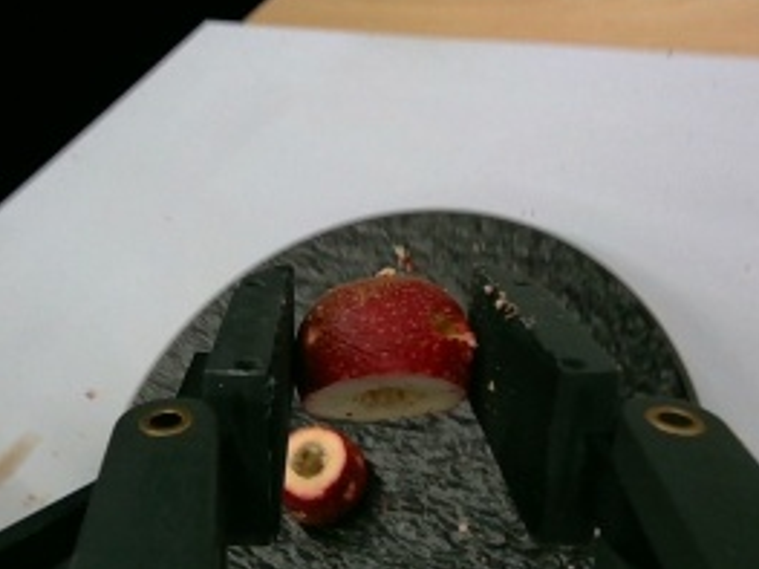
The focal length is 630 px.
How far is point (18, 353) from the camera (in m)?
0.36
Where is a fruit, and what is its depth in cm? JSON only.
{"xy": [385, 333], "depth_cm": 8.6}
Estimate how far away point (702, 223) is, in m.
0.24
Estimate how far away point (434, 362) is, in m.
0.09
